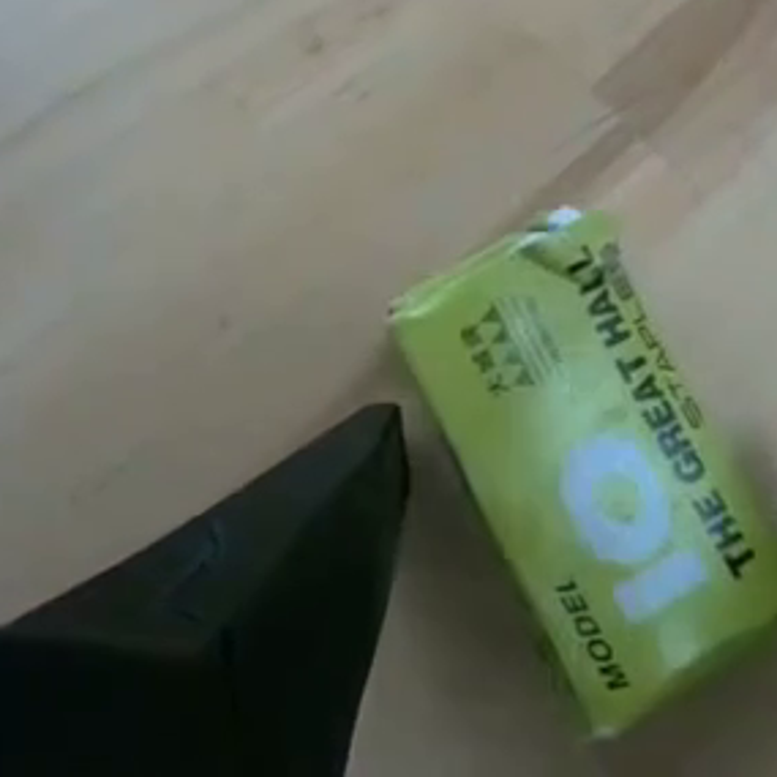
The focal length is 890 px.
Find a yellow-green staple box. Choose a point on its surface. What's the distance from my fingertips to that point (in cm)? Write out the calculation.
Where the fingertips would meet: at (594, 450), depth ≈ 11.0 cm
Yellow-green staple box: at (647, 557), depth ≈ 9.9 cm
Ahead = object depth - fingertip depth = 9.9 - 11.0 = -1.1 cm
Right of the fingertips ≈ 0.5 cm
Down from the fingertips ≈ 1.0 cm
Total distance = √(ahead² + right² + down²) = √((-1.1)² + 0.5² + 1.0²) = 1.6 cm
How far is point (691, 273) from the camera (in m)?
0.12
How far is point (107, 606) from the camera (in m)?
0.06
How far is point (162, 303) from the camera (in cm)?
11.4
